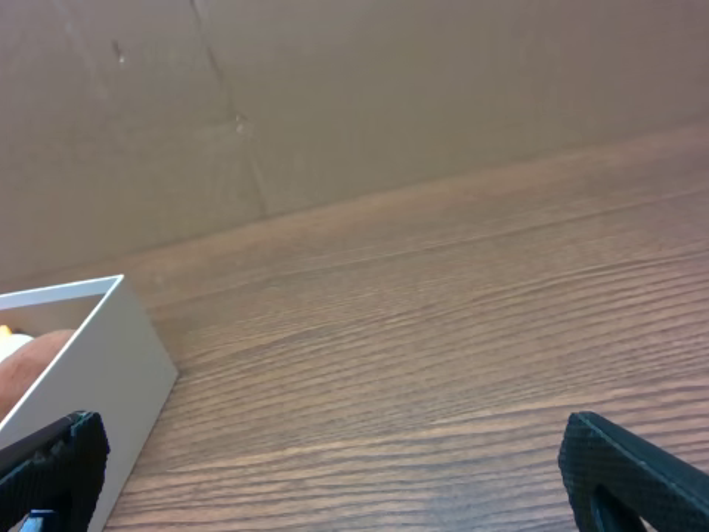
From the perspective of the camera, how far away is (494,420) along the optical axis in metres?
0.297

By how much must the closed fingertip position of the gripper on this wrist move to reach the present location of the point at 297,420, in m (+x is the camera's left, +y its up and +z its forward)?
(0.034, -0.072, 0.233)

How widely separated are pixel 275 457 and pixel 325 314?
146 millimetres

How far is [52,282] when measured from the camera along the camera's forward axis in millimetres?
612

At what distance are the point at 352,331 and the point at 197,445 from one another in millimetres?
146

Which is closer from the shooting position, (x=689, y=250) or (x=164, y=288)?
(x=689, y=250)

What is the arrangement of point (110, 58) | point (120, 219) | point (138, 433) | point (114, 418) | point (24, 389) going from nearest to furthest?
1. point (24, 389)
2. point (114, 418)
3. point (138, 433)
4. point (110, 58)
5. point (120, 219)

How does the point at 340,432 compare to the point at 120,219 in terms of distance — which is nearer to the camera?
the point at 340,432

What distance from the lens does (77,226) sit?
24.19 inches

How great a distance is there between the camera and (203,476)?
305 millimetres

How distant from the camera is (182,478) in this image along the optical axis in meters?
0.307

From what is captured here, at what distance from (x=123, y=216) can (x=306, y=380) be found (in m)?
0.398

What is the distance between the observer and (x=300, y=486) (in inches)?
11.20

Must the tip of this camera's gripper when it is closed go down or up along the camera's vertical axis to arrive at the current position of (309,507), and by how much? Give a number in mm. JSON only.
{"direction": "down", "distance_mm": 104}

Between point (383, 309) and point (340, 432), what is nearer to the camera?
point (340, 432)

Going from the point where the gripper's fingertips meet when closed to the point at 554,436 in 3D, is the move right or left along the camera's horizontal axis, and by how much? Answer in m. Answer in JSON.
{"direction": "right", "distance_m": 0.120}

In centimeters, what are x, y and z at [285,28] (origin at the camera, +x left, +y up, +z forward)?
(7.5, 25.8, 51.5)

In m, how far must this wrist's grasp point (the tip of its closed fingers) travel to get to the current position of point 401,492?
0.199

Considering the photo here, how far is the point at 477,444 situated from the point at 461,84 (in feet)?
1.381

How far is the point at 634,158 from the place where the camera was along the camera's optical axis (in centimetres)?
54.4

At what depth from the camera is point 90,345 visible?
0.295 m

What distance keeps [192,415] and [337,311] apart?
0.147 meters

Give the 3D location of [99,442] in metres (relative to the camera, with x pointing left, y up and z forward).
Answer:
(0.050, -0.035, 0.091)

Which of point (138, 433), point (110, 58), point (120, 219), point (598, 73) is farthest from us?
point (120, 219)

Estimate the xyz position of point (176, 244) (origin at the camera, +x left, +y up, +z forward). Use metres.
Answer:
(0.238, 0.029, 0.628)

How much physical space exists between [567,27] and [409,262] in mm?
325

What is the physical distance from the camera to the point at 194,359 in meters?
0.410
